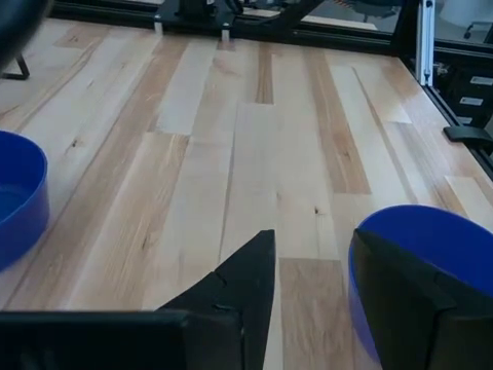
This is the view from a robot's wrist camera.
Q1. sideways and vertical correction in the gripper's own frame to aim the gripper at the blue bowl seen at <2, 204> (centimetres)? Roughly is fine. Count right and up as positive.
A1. [-23, -4]

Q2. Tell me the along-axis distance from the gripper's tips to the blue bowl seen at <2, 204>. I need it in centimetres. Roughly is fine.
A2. 13

